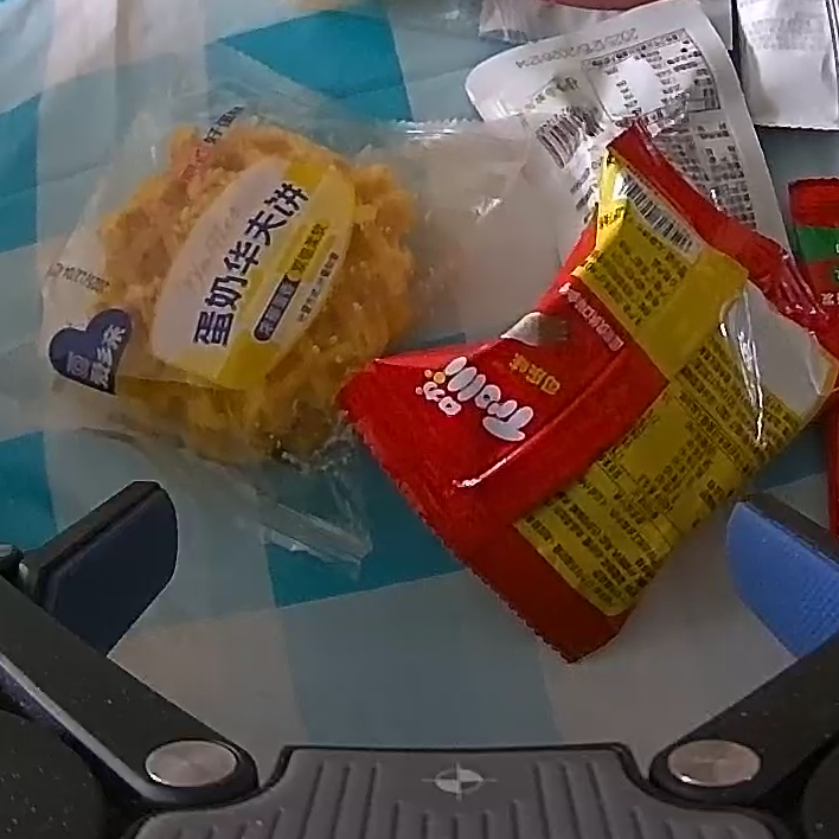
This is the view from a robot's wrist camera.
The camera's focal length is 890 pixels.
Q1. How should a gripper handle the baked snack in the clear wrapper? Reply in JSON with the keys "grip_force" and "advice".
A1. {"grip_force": "gentle", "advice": "Close slowly around the sides and avoid squeezing hard, so the snack isn't crushed."}

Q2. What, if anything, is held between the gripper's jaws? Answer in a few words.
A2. Nothing; the jaws are open.

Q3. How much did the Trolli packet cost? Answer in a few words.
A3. Can't tell from the photo.

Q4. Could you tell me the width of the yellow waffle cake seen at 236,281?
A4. Roughly 68 mm.

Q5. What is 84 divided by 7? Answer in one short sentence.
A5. 84 divided by 7 is 12.

